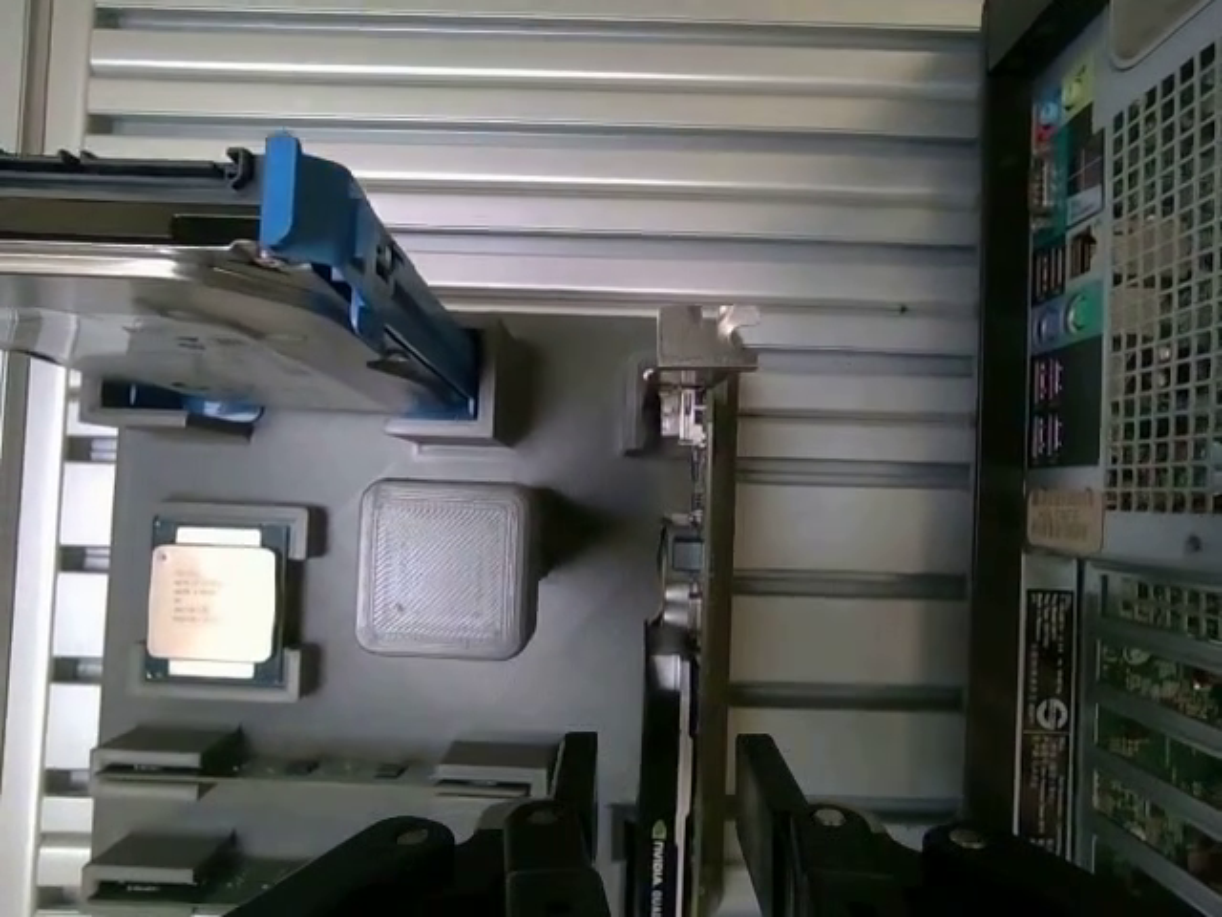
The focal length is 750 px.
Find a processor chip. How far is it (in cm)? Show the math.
Location: (210, 591)
Endpoints: (149, 600), (276, 606)
Apparent span = √((276 - 149)² + (606 - 600)²) = 127 px
Actual span ≈ 4.3 cm
Depth = focal length × actual span / apparent span = 750 × 4.3 / 127 = 25.4 cm
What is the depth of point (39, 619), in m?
0.269
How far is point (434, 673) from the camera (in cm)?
26.0
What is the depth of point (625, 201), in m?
0.275
